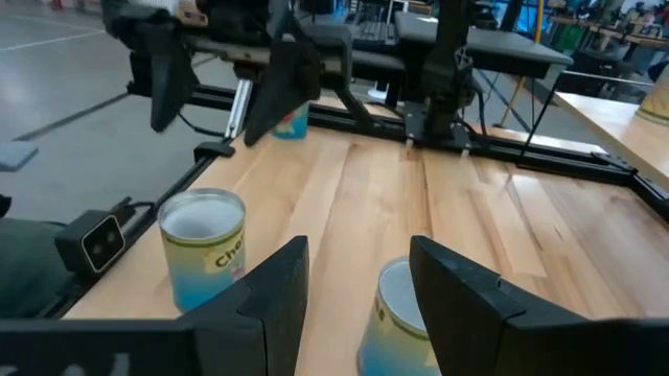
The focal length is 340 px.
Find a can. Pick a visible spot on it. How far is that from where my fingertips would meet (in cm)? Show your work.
Where the fingertips would meet: at (364, 248), depth ≈ 10.9 cm
Can: at (203, 213), depth ≈ 27.1 cm
Forward = object depth - fingertip depth = 27.1 - 10.9 = 16.2 cm
Right of the fingertips ≈ -11.4 cm
Down from the fingertips ≈ 0.0 cm
Total distance = √(forward² + right² + down²) = √(16.2² + (-11.4)² + 0.0²) = 19.8 cm
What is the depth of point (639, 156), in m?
0.363
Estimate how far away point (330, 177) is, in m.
0.525
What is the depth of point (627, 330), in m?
0.037
